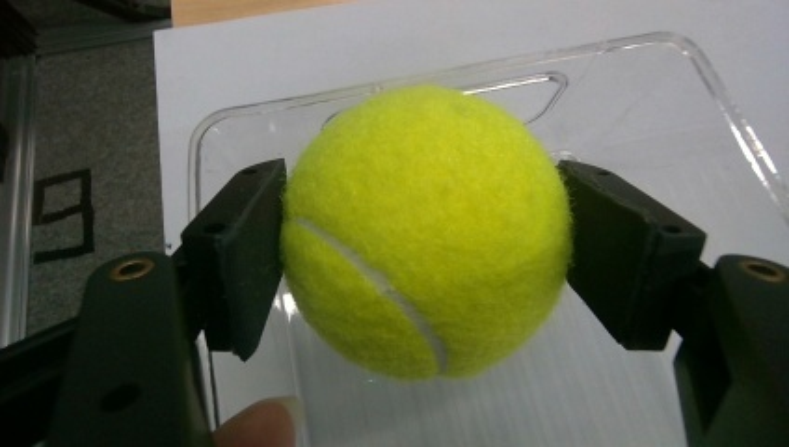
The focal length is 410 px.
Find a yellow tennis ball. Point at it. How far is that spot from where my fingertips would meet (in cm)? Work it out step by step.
Where the fingertips would meet: at (412, 206), depth ≈ 10.8 cm
Yellow tennis ball: at (427, 231), depth ≈ 7.9 cm
Ahead = object depth - fingertip depth = 7.9 - 10.8 = -2.9 cm
Right of the fingertips ≈ 0.2 cm
Down from the fingertips ≈ 0.6 cm
Straight-line distance = √(ahead² + right² + down²) = √((-2.9)² + 0.2² + 0.6²) = 3.0 cm
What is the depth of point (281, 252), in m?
0.097
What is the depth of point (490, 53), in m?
0.222
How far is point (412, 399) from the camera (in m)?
0.160
